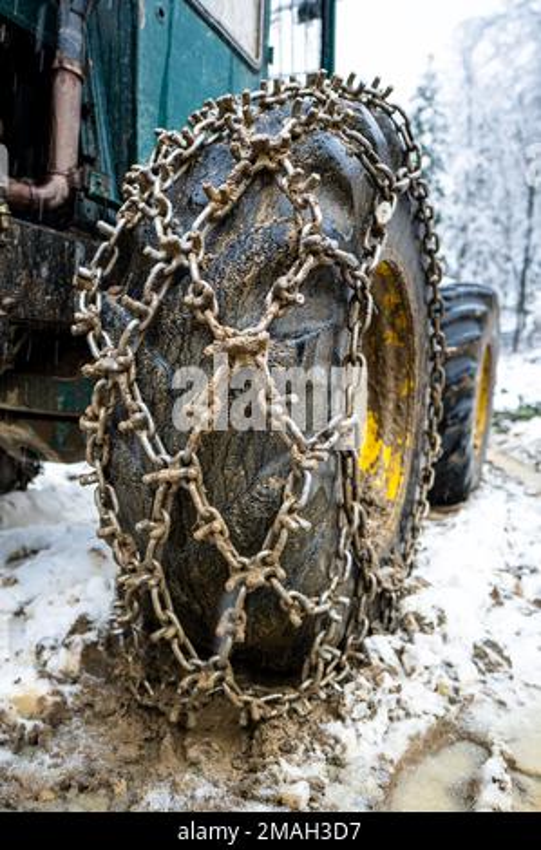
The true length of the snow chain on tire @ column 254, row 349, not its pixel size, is 1.82 meters.
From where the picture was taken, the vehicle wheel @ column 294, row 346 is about 2.89 meters away.
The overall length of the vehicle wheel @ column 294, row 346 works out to 1.63 meters.
